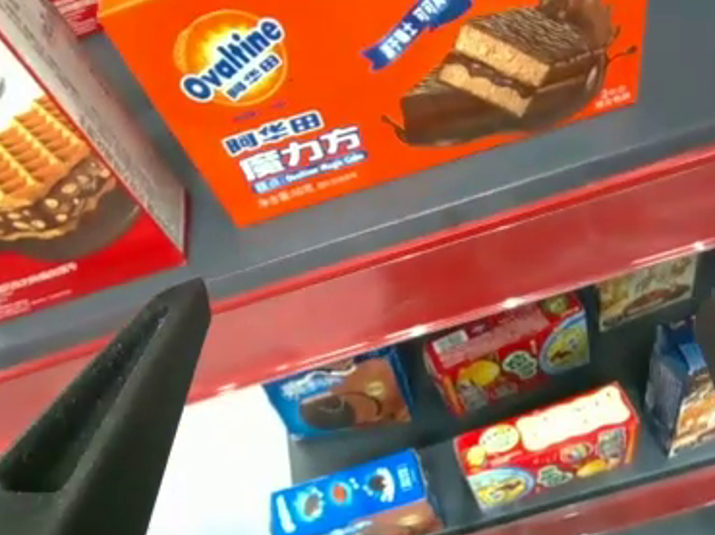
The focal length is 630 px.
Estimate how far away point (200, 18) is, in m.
0.208
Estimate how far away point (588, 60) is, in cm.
25.3
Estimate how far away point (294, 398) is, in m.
0.666
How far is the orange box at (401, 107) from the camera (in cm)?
26.3
